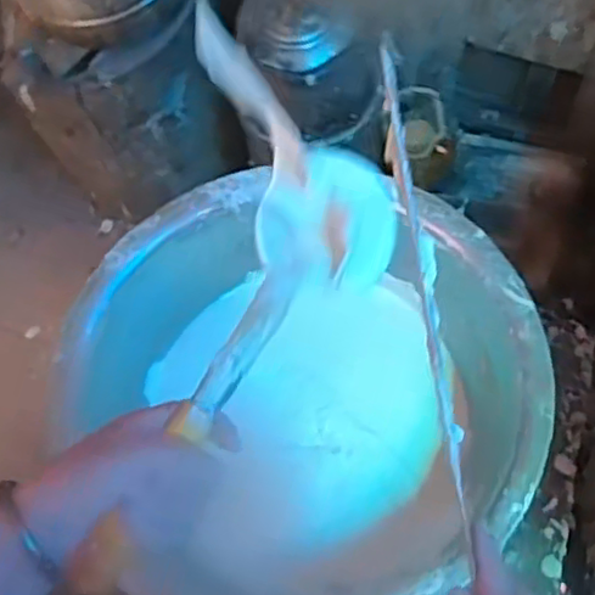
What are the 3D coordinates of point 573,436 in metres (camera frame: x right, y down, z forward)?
(0.332, 0.168, 0.874)

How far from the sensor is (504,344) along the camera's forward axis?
79.0 cm

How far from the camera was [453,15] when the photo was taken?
1.253 metres

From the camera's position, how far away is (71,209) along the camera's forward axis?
1.570 meters

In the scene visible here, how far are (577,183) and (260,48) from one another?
2.182 feet

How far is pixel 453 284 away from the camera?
2.914 feet

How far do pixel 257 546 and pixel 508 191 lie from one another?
92.4 centimetres

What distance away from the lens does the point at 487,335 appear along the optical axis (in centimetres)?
83.7

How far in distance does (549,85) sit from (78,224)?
951mm

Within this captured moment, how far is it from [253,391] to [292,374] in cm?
5.1

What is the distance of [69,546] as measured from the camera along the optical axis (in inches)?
15.35

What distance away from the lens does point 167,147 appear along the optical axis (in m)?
1.330

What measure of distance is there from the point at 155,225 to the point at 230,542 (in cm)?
37.8

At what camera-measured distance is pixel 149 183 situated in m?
1.383

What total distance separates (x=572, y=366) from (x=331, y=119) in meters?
0.516

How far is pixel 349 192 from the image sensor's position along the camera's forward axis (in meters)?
0.554

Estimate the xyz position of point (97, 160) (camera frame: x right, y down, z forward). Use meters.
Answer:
(-0.329, -0.220, 1.295)

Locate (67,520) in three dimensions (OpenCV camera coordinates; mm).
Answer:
(-122, 120, 392)
